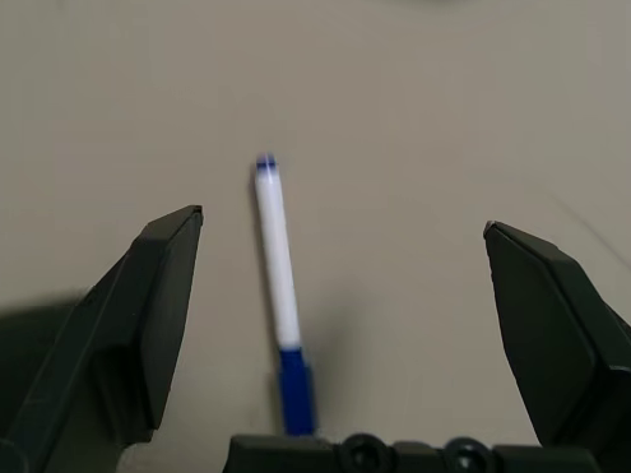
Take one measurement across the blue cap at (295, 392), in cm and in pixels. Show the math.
Real span ≈ 1.2 cm
Edges: (280, 394), (312, 391)
Span in the image = √((312 - 280)² + (394 - 391)²) = 32 px
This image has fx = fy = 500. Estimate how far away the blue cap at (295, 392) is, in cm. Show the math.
Distance = focal length · real span / span in the image = 500 · 1.2 / 32 = 18.8 cm
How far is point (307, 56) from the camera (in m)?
0.194
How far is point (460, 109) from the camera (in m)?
0.187
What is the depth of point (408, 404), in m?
0.189
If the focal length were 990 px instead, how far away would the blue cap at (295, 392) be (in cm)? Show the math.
Distance = focal length · real span / span in the image = 990 · 1.2 / 32 = 37.1 cm
